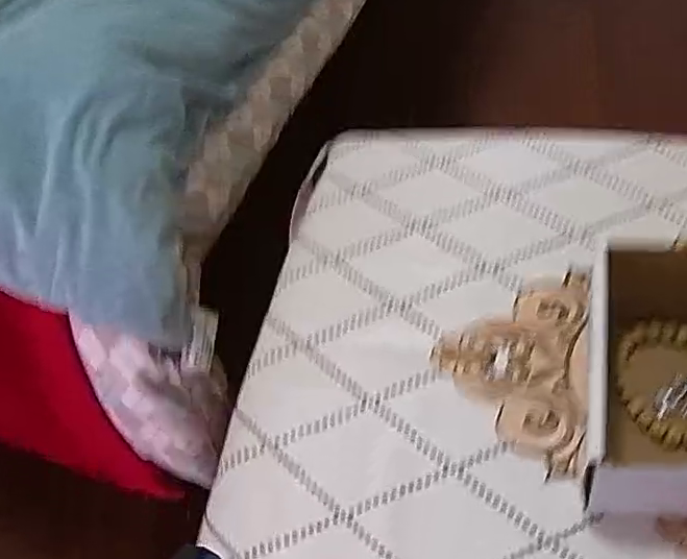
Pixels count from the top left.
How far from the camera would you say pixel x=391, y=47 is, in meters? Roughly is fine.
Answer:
Close to 1.46 meters.
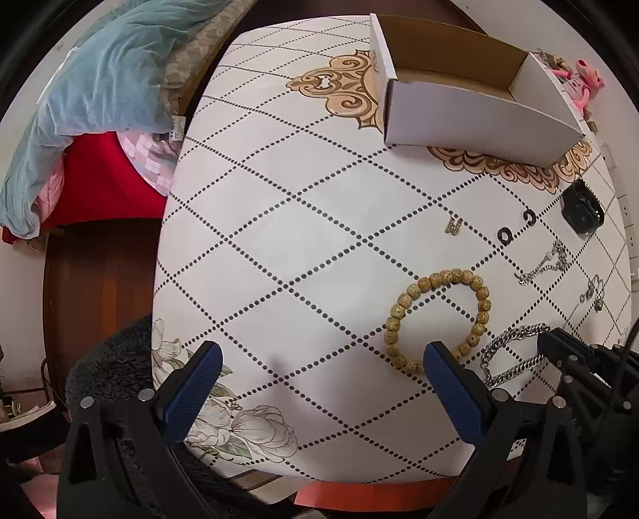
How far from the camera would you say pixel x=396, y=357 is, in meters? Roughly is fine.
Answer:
Close to 0.15 meters.
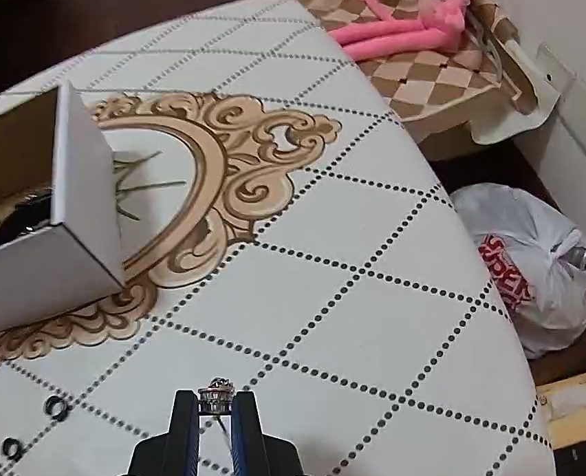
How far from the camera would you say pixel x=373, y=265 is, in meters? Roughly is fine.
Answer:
Close to 0.22 meters.
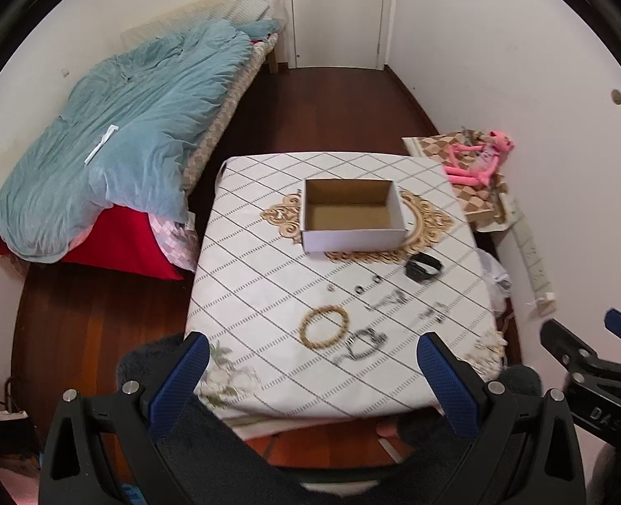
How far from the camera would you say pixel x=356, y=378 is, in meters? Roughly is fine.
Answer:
Close to 0.35 meters.
